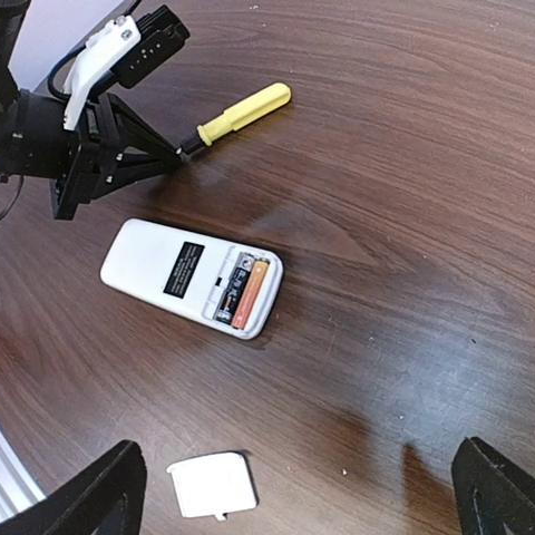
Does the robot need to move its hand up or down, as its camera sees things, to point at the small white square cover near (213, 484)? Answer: Down, toward the small white square cover near (213, 484).
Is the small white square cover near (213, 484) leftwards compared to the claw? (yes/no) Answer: Yes.
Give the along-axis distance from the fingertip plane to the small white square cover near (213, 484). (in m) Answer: Around 0.060 metres forward.
